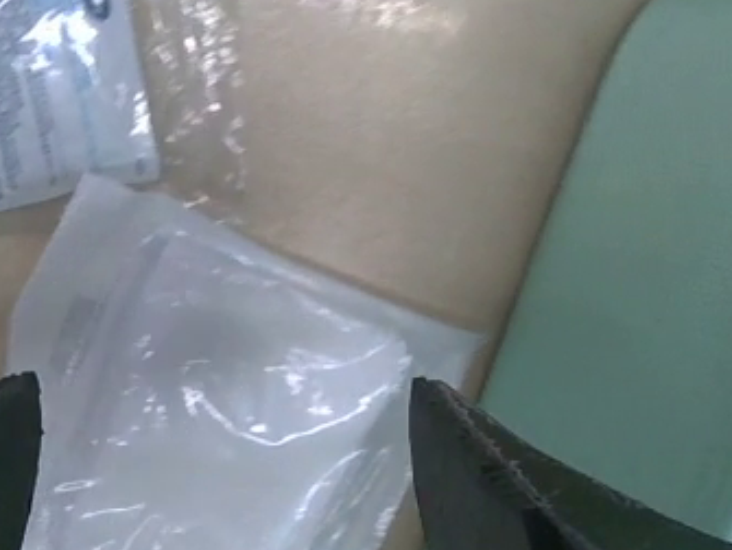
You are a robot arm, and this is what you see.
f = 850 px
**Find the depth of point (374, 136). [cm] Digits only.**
20.0

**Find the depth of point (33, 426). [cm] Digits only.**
13.8

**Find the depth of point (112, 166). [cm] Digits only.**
17.3

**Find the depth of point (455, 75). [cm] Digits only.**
20.3

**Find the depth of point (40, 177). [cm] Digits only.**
16.6

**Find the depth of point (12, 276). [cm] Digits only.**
17.7

